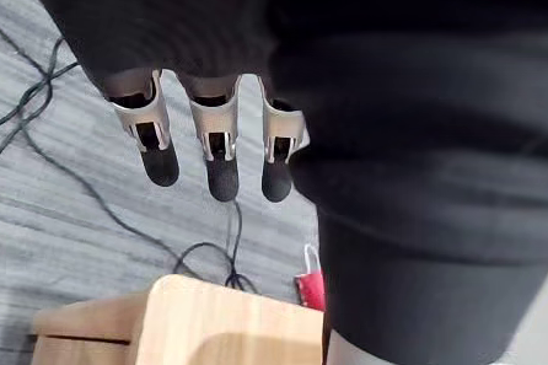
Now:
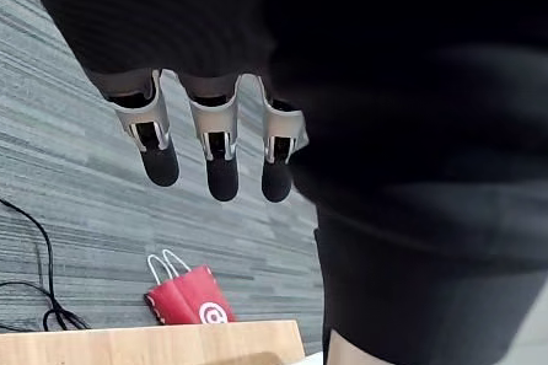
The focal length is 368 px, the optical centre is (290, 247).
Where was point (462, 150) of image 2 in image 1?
on the gripper
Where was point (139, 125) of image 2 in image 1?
on the gripper
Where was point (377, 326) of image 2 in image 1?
on the gripper
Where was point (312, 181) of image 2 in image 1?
on the gripper
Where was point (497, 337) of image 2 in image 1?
on the gripper
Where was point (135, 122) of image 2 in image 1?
on the gripper
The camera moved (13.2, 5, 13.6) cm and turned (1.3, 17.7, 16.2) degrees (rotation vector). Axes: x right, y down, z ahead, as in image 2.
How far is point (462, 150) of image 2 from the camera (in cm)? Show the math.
Same point in image 1: it moves with the camera, so can't triangulate
Depth ≈ 4.7 cm
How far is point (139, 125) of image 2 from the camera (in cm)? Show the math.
Same point in image 1: it moves with the camera, so can't triangulate
Depth ≈ 14.5 cm
